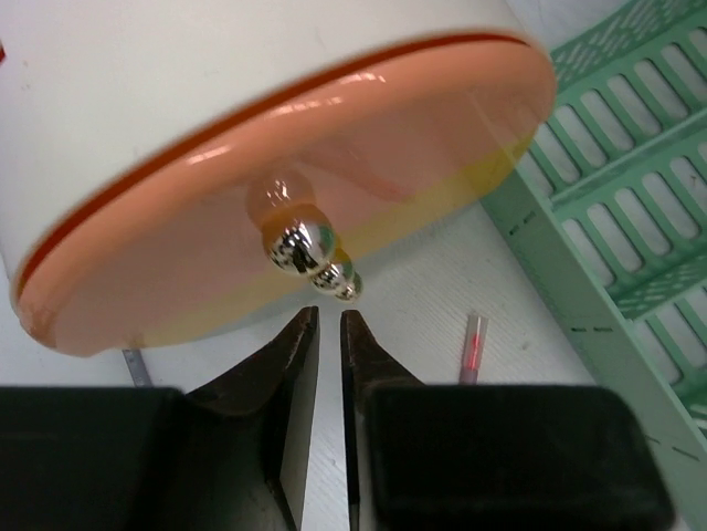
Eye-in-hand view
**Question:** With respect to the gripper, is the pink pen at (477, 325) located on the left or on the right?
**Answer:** right

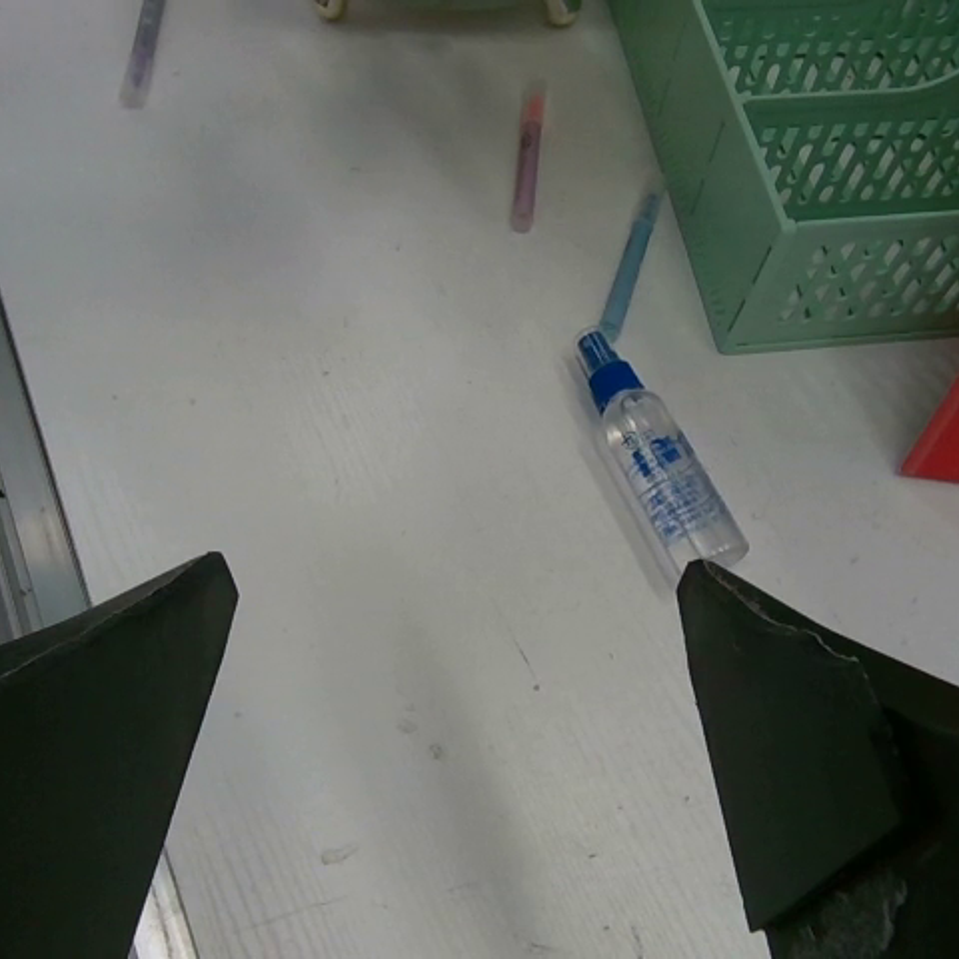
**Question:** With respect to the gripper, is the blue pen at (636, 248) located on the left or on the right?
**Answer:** right

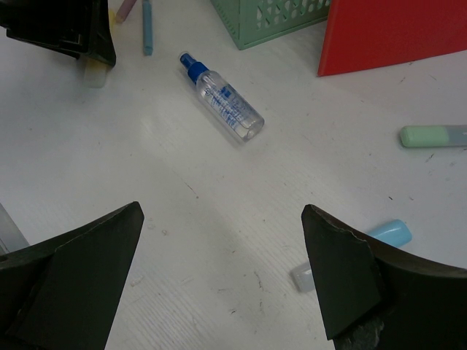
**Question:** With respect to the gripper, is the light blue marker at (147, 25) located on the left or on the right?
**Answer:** left

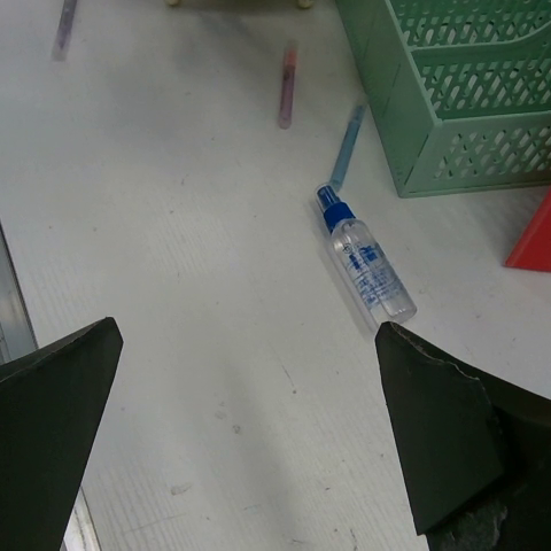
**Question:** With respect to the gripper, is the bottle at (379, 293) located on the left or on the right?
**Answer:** right

